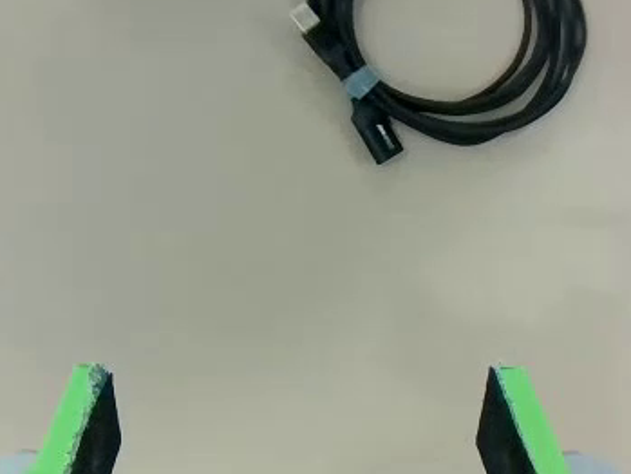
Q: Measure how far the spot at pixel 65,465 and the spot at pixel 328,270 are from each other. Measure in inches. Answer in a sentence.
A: That's roughly 9.9 in.
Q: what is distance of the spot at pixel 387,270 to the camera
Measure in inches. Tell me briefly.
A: Maybe 13.9 in.
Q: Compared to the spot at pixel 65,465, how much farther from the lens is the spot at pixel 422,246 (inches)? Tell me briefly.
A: 9.8 in more distance.
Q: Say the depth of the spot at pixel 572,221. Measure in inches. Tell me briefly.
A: Around 14.2 in.
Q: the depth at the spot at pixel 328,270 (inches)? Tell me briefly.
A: Approximately 13.8 in.
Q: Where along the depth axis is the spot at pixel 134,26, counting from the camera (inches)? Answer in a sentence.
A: It's roughly 13.5 in from the lens.
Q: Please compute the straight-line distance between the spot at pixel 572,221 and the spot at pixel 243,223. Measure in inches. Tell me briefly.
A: About 7.5 in, straight-line.
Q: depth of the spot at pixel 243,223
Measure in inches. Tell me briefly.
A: 13.7 in from the camera.
